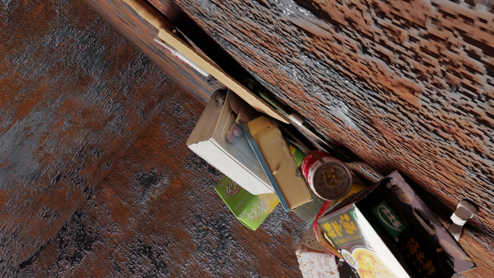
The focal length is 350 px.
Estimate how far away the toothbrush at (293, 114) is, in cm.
45.8
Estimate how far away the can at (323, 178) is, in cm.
49.4
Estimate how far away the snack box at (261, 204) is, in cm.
86.3
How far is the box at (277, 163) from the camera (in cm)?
62.8
